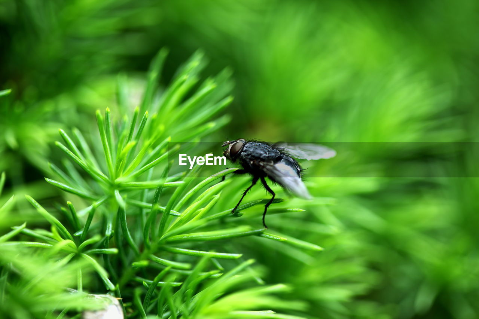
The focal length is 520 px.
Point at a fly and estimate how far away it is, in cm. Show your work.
Pixel: (274, 164)
Edges: (224, 155), (333, 156)
Size in pixels = √((333 − 224)² + (156 − 155)²) = 109 px
Real size ≈ 1.2 cm
Depth = focal length × real size ÷ size in pixels = 520 × 1.2 ÷ 109 = 5.7 cm
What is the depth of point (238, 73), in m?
0.085
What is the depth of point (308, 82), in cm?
7.7
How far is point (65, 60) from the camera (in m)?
0.069
